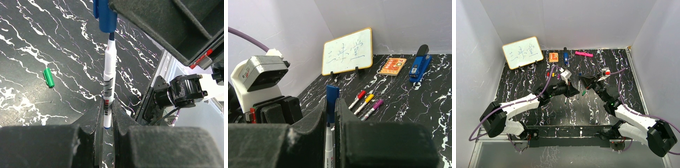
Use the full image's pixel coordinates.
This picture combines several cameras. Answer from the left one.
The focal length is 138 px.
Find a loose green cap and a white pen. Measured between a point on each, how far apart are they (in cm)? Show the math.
Loose green cap: at (49, 77), depth ≈ 29.4 cm
White pen: at (108, 80), depth ≈ 11.7 cm
Difference across the image ≈ 12.9 cm
Depth difference = 29.4 − 11.7 = 17.7 cm
Straight-line distance = √(difference across the image² + depth difference²) = √(12.9² + 17.7²) = 21.9 cm
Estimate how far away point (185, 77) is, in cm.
36.7
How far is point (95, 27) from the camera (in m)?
0.432
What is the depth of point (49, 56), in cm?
32.0
